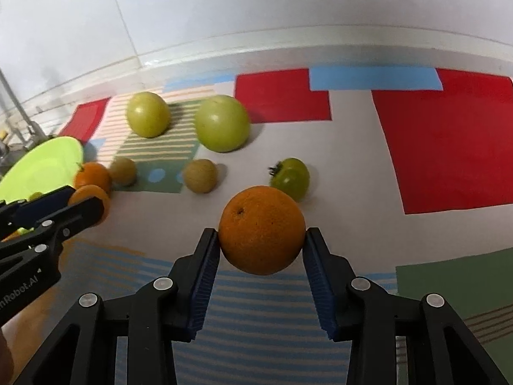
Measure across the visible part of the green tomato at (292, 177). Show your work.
Actual span: about 2.7 cm
Edges: (274, 166), (309, 187)
Apparent span = sqrt((309 - 274)^2 + (187 - 166)^2) = 41 px
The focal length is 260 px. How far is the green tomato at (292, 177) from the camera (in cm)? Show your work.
Distance = focal length * actual span / apparent span = 260 * 2.7 / 41 = 17.1 cm
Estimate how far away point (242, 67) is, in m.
0.300
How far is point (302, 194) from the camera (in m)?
0.172
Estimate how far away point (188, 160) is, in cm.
23.0
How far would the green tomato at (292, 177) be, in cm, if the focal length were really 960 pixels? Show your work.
Distance = focal length * actual span / apparent span = 960 * 2.7 / 41 = 63.2 cm
